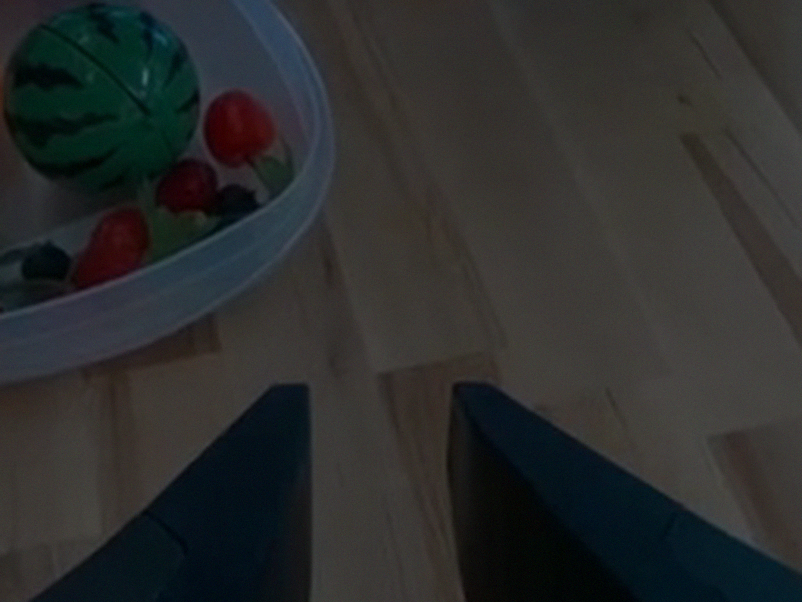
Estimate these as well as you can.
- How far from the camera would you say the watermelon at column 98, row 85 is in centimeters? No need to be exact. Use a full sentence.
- Measured from the camera, the watermelon at column 98, row 85 is 30 centimeters away.
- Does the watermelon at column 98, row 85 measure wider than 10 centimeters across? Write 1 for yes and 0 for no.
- 0
